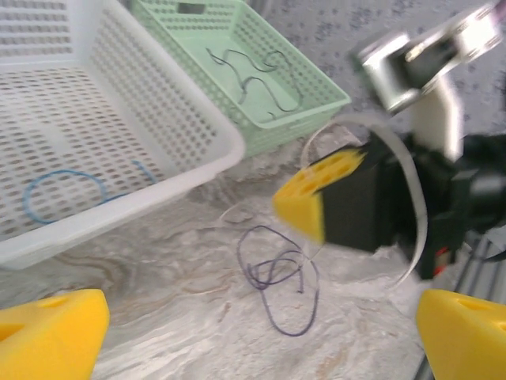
the white basket at pixel 97,103 ahead of fingertips along the tool axis: 357 millimetres.
lateral move to align with the white basket at pixel 97,103: Left 222 millimetres.
